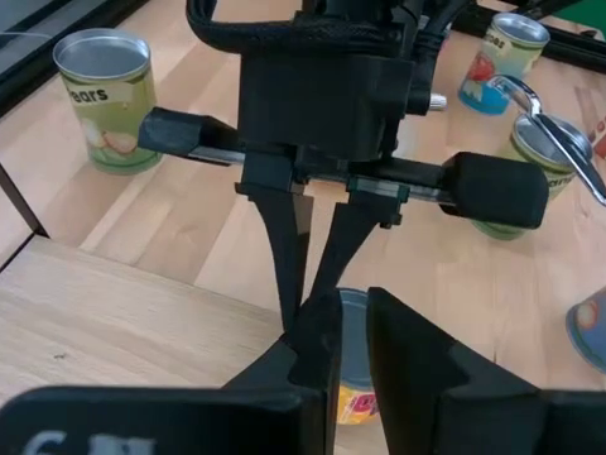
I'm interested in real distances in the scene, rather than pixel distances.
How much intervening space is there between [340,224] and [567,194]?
0.381 metres

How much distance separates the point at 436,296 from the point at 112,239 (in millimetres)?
268

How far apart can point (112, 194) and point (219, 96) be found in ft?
0.566

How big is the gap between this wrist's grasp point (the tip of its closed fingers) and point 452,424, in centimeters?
5.6

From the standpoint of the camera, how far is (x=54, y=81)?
17.22 inches

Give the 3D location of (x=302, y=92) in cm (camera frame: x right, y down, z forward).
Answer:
(0.0, -4.7, 14.4)

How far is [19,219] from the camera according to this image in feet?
1.077

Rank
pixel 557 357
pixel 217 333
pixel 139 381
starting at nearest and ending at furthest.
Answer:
pixel 139 381 → pixel 217 333 → pixel 557 357

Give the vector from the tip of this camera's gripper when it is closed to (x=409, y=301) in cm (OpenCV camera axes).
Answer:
(7.5, 4.0, 22.4)

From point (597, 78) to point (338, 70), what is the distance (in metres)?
0.706

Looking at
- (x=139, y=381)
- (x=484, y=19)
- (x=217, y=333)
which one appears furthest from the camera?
(x=484, y=19)

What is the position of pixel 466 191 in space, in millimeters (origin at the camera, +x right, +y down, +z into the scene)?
(69, -15, 170)

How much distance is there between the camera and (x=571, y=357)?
0.322 metres

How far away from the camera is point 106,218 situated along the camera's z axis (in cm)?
34.1

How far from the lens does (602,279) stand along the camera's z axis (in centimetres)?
37.7

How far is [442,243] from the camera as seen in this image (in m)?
0.377

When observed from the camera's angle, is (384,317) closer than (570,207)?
Yes

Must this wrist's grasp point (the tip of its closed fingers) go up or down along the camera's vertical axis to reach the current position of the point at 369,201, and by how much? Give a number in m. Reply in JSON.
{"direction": "up", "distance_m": 0.032}

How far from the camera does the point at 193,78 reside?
476mm

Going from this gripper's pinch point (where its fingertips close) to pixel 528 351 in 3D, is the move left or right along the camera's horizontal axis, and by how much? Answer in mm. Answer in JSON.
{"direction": "right", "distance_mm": 167}

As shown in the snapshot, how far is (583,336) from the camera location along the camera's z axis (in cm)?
31.9

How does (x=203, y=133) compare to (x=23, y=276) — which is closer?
(x=203, y=133)

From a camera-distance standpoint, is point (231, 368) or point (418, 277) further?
point (418, 277)

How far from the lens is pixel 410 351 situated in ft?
0.229

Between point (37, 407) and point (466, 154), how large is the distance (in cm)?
17.3

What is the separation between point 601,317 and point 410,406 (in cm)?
31.8

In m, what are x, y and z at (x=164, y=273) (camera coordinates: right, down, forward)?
(-0.106, 0.036, 0.317)
